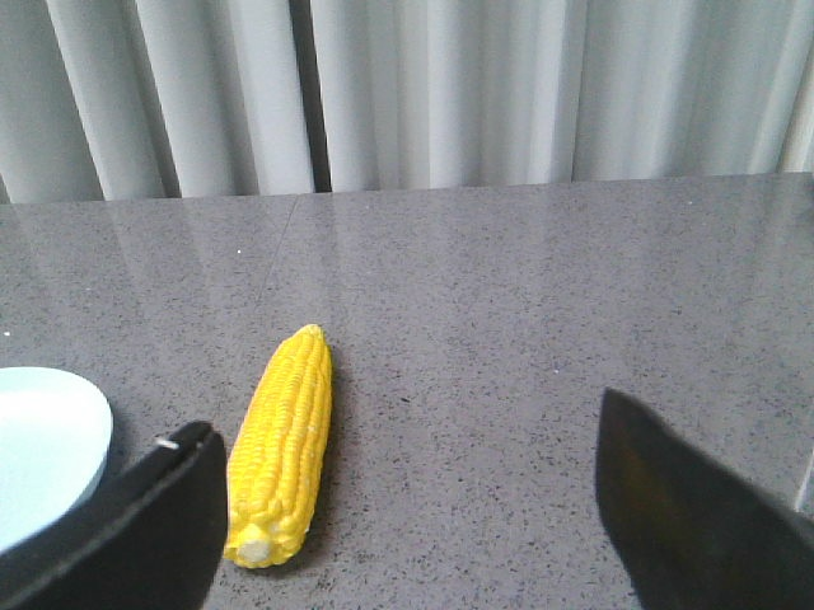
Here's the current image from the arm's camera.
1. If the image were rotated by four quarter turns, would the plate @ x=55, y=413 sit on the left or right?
left
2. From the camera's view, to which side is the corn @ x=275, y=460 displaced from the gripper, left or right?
left
